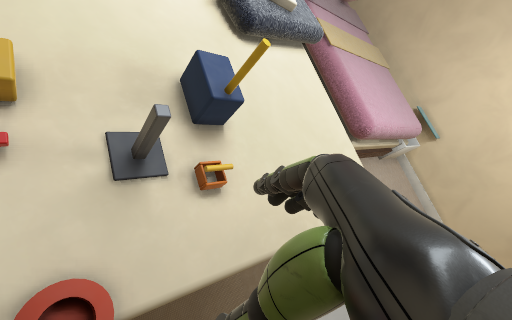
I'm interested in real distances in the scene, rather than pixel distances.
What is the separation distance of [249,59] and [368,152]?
220.8 centimetres

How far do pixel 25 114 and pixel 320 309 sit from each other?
0.593 m

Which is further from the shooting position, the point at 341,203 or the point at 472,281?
the point at 341,203

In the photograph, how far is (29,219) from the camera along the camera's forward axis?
1.334ft

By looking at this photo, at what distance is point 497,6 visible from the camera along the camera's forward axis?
8.303 ft

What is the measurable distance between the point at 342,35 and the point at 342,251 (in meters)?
2.842

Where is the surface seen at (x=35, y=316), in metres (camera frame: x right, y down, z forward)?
(-0.290, 0.206, 0.340)

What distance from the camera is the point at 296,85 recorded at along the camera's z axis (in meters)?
1.101

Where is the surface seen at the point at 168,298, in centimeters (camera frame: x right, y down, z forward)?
(-16.0, 25.3, 47.3)

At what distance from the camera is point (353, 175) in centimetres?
11.2

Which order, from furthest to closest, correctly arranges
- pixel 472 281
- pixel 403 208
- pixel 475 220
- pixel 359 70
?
pixel 475 220, pixel 359 70, pixel 403 208, pixel 472 281

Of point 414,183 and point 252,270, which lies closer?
point 252,270

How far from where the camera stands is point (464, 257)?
0.067 m

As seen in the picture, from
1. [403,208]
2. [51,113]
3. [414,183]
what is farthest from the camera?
[414,183]

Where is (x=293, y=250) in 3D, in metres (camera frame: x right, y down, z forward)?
(0.014, 0.035, 0.099)

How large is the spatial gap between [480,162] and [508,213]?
54.4 centimetres

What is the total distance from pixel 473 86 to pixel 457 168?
874 millimetres

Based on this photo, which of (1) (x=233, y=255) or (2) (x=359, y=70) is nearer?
(1) (x=233, y=255)

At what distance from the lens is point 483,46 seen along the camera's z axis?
8.610 ft

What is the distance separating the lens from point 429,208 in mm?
3039

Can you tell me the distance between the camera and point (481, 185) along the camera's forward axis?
106.24 inches

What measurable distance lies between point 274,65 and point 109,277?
92.2 cm

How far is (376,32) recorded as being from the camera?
11.169 ft
